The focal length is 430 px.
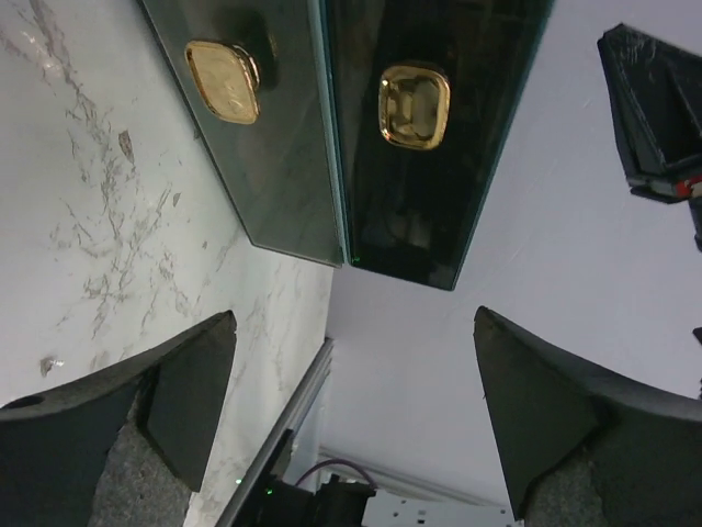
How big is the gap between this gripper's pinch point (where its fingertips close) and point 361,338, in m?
0.643

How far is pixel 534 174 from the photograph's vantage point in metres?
0.593

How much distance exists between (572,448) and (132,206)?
206mm

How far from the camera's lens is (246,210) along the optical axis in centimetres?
29.9

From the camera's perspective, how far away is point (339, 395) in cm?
84.9

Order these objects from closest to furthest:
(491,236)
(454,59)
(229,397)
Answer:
1. (454,59)
2. (229,397)
3. (491,236)

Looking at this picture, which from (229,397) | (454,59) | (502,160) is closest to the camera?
(454,59)

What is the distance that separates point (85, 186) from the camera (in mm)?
177

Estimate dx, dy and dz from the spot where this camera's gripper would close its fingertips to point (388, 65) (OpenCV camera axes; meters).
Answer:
(0.014, -0.098, 0.020)

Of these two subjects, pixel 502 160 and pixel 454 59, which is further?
pixel 502 160

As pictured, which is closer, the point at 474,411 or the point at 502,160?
the point at 502,160

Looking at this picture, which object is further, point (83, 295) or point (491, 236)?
point (491, 236)

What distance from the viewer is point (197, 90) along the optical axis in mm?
210

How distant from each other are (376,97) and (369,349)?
645 millimetres

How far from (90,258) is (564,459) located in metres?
0.196

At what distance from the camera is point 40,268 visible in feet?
0.545

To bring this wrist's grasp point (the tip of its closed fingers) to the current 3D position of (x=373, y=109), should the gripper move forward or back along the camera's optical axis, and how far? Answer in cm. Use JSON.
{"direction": "forward", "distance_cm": 4.1}

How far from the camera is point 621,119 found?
249 millimetres

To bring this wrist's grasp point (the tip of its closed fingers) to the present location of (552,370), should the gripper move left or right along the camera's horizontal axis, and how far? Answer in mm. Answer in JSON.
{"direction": "right", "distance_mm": 43}

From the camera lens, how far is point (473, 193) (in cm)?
21.8

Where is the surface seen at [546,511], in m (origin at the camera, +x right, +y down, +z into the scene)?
(0.041, 0.053, 0.093)

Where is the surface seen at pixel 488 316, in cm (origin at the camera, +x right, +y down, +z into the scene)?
(4.1, 1.6, 13.5)

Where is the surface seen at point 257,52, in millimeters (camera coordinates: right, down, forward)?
(-43, -91, 183)

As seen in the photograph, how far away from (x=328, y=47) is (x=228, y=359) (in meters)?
0.127

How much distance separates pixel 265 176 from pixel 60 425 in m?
0.210

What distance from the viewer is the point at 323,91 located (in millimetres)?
191

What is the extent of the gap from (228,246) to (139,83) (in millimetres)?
139
